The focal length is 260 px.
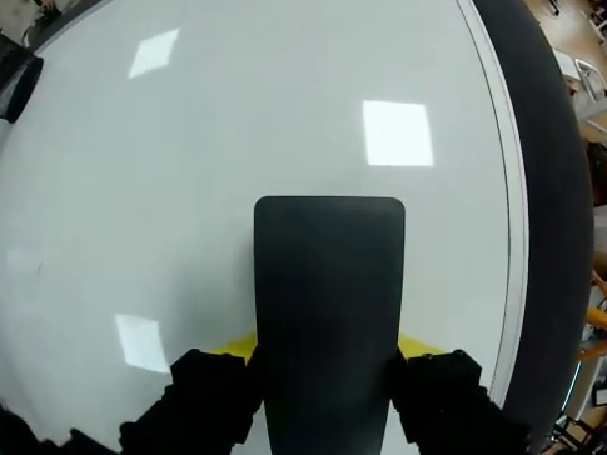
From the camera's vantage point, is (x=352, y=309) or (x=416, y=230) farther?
(x=416, y=230)

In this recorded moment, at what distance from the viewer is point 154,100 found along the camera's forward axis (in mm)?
123

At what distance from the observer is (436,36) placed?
0.117 metres

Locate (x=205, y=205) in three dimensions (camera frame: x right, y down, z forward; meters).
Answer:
(-0.047, -0.011, 0.120)

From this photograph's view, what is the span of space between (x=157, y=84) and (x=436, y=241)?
7.00 inches

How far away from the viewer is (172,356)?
12.0 centimetres

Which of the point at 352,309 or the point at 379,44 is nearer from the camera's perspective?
the point at 352,309

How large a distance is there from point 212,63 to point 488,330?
21.6 cm

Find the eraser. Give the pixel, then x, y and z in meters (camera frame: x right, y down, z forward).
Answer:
(329, 325), at (0.008, 0.031, 0.079)

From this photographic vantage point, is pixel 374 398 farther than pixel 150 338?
No

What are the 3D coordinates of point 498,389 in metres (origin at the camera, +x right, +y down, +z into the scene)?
(0.125, 0.104, 0.111)

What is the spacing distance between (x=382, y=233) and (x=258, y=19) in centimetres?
14.5

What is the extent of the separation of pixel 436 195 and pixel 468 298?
5.6 centimetres

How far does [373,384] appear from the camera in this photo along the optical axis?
0.077m

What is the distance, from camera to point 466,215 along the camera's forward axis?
114 millimetres

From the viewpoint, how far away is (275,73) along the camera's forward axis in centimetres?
12.0

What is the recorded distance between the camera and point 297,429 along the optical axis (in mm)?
76

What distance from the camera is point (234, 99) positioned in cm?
12.0
